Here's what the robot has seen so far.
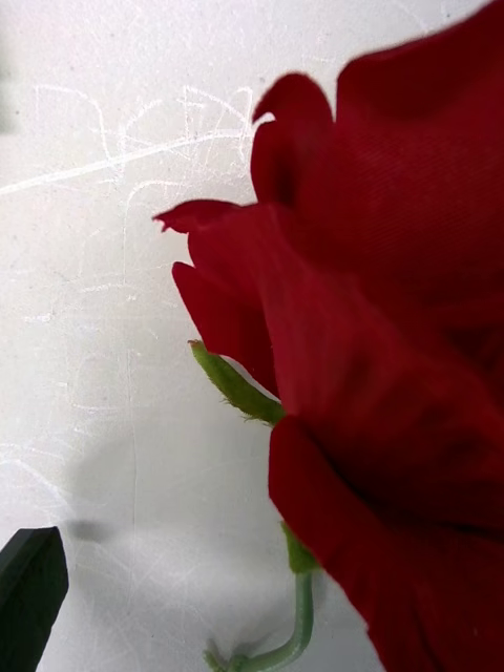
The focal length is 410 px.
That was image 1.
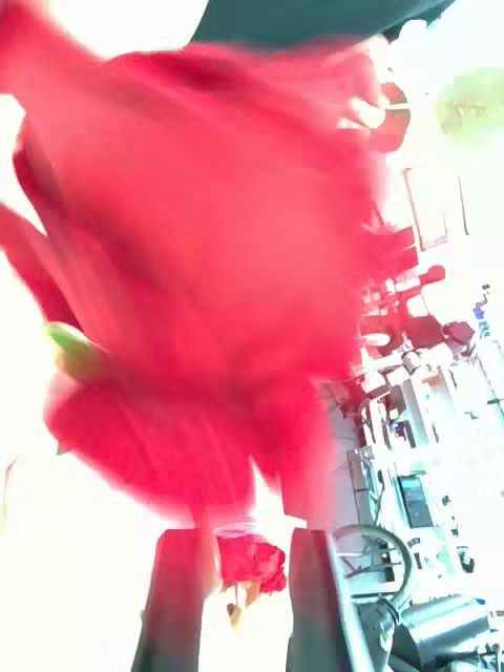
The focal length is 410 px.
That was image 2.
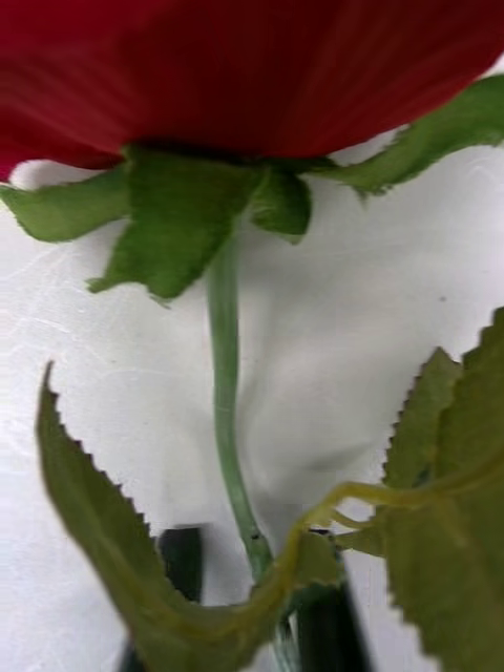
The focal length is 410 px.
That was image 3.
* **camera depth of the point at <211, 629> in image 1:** 115 millimetres.
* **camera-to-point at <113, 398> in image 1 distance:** 107 millimetres.
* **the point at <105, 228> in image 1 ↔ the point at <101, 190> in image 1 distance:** 9 millimetres.
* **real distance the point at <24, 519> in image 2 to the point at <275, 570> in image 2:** 444 millimetres.
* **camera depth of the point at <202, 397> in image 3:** 96 millimetres.
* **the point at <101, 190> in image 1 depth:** 100 millimetres.
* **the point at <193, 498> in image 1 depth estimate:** 109 millimetres.
